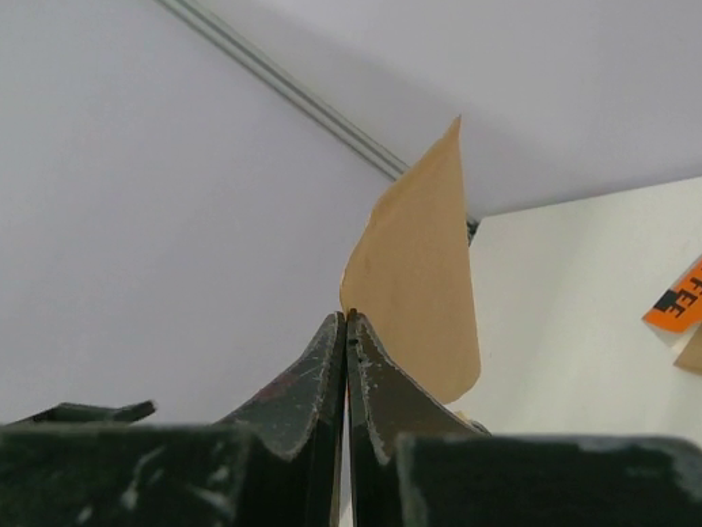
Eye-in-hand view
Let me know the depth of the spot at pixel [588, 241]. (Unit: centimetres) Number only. 74.3
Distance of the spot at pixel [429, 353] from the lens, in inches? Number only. 7.6
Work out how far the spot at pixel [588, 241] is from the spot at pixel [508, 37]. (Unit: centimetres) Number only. 30.8
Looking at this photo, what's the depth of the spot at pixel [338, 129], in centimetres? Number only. 95.7
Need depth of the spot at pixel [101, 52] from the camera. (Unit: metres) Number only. 0.808
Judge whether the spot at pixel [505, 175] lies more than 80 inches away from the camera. no
